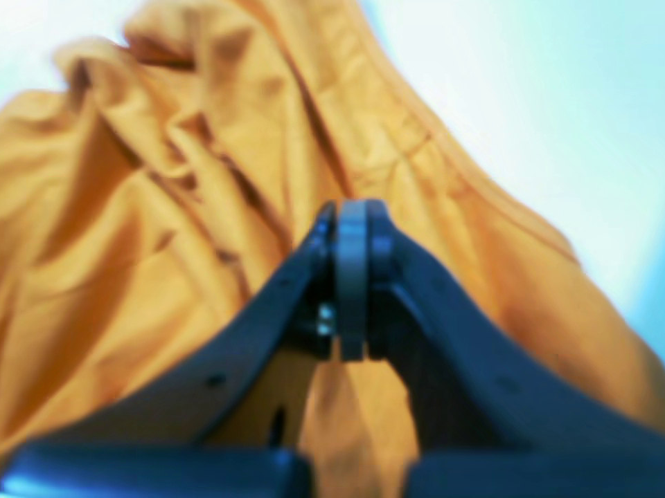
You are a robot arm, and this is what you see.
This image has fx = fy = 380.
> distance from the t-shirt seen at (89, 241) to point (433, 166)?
18.6 centimeters.
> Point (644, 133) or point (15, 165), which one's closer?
Point (644, 133).
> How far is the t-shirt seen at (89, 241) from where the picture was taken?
21.4 centimeters.
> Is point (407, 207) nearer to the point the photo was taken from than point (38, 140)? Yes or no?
Yes.
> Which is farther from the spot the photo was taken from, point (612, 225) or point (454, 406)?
Point (612, 225).
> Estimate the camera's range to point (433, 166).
17.7 centimeters.
